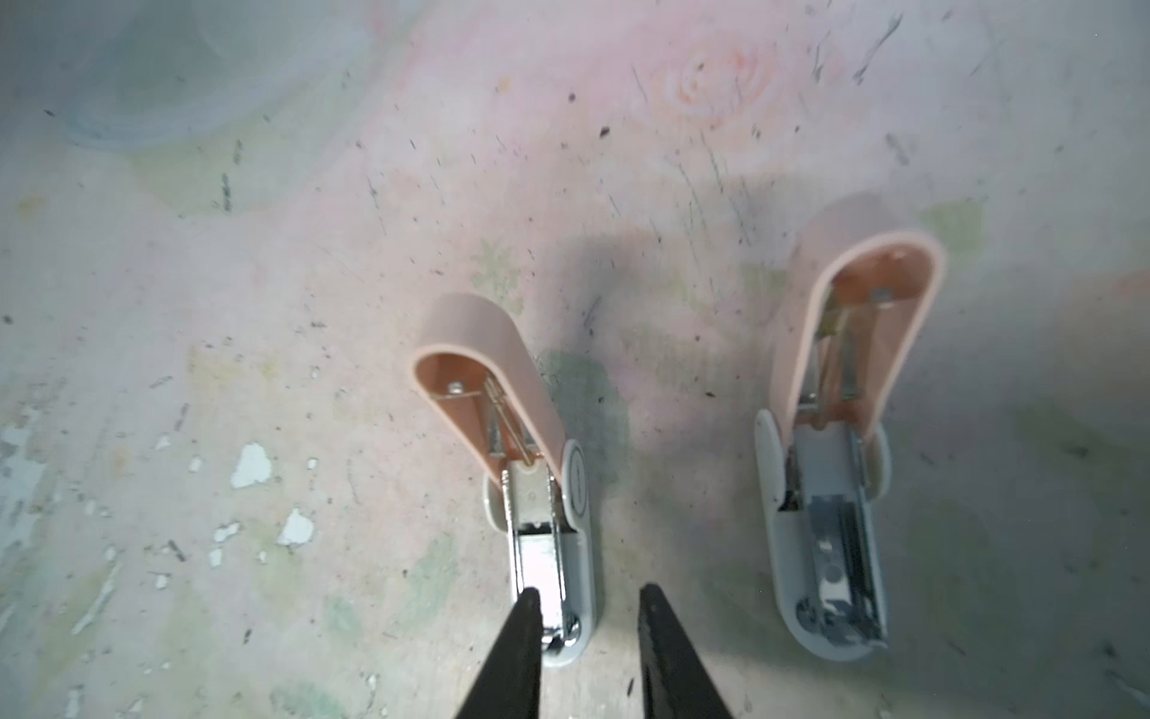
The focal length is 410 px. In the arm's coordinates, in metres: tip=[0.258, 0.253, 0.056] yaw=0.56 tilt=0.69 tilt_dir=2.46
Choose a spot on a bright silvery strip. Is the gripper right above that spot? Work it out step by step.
Bright silvery strip: at (539, 564)
Where the gripper would land: (614, 561)
Gap right in the picture ~ -0.020 m
Gap up in the picture ~ 0.002 m
Picture right, in the arm's axes = (cos(yaw), sin(yaw)) = (cos(0.56), sin(0.56)) = (0.847, 0.531)
Picture up, in the arm's axes = (-sin(yaw), cos(yaw)) = (-0.531, 0.847)
Move = gap right * picture right + gap up * picture up = -0.020 * (0.847, 0.531) + 0.002 * (-0.531, 0.847) = (-0.018, -0.009) m
Target = tip + move = (0.258, 0.253) + (-0.018, -0.009) = (0.240, 0.244) m
Length of the move = sqrt((-0.018)**2 + (-0.009)**2) = 0.02012 m
Lined up (within 0.02 m)? 0.02012 >= 0.02, so no
